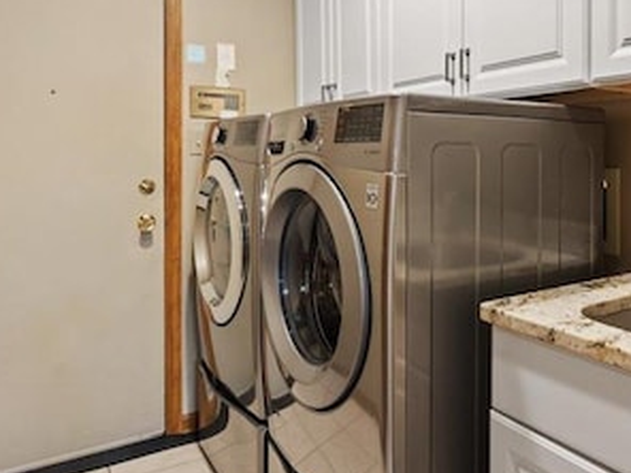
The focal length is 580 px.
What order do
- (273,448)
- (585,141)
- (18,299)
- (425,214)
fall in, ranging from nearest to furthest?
(425,214) → (585,141) → (273,448) → (18,299)

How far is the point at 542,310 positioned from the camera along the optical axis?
1141 millimetres

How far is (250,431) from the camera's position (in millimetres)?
2044

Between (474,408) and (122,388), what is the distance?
1730 millimetres

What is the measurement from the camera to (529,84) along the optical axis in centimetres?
141

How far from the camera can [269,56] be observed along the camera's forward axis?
269 cm

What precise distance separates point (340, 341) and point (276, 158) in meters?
0.59

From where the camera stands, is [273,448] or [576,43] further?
[273,448]

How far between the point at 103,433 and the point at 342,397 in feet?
5.21

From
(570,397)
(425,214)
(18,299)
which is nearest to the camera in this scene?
(570,397)

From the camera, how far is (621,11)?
1161mm

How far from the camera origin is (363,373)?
131 cm

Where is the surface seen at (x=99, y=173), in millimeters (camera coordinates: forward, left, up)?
(2483, 849, 271)

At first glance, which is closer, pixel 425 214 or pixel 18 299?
pixel 425 214

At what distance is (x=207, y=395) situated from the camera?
250 cm

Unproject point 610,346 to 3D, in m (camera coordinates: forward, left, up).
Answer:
(0.92, -0.49, -0.18)

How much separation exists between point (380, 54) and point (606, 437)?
1.46m

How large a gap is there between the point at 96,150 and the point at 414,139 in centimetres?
167

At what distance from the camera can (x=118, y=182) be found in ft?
8.25

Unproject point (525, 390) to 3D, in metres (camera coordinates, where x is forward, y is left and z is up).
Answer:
(1.14, -0.42, -0.30)

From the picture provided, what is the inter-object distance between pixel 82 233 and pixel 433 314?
1.70m

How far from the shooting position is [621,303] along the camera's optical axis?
48.6 inches
